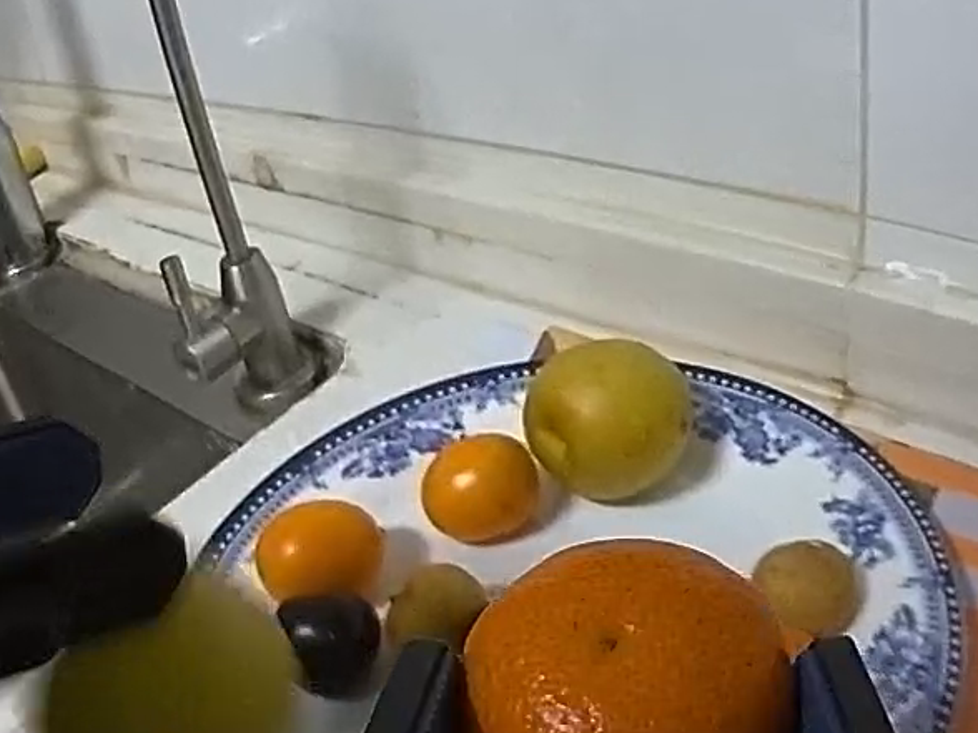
Operator: Name the side of the dark plum where the yellow-green fruit at x=607, y=419 is, left or right.
Robot: right
Operator: Supposing the image were spun a quarter turn four times, would the small yellowish fruit at x=807, y=585 lie to the right or left of the dark plum?
Robot: right
Operator: If this photo were flipped vertically, which side of the yellow-green fruit at x=607, y=419 would the blurred green fruit at x=172, y=693 appear on, left or right?
Robot: left
Operator: If I poke the small yellowish fruit at x=807, y=585 on its left side, will it slide toward the centre of the photo?
Robot: no
